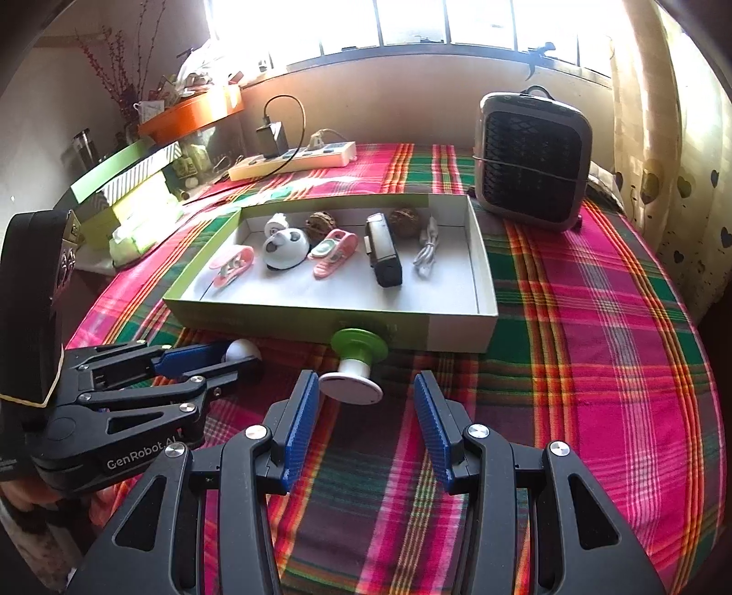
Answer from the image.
Prompt: Which side of the photo, top or bottom, should a crop start from so that the pink-and-mint clip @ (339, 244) disappears before the green-topped white spool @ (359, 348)?
Response: top

Prompt: If pixels are streamed from the bottom row upward, does the pink-and-mint clip arrive before the green-topped white spool?
Response: no

Prompt: If a torch held at the camera lights two identical objects, which ends up lit more strongly, the pink-and-mint clip or the green-topped white spool?
Response: the green-topped white spool

Prompt: Using a depth slice that isolates whichever of the green-topped white spool and the pink-and-mint clip is nearer, would the slice contain the pink-and-mint clip?
Response: no

